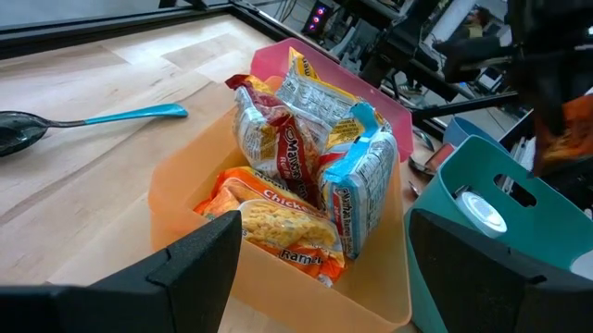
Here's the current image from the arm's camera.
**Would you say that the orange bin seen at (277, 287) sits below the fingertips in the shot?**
yes

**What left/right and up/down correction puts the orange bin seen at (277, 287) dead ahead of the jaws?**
1.0 inches to the left / 3.3 inches down

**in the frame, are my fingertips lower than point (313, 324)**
no

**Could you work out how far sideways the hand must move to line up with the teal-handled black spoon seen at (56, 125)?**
8.2 inches to the left

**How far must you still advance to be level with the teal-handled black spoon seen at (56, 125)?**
roughly 5.5 inches

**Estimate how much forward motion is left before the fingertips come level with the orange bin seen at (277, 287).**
roughly 2.3 inches

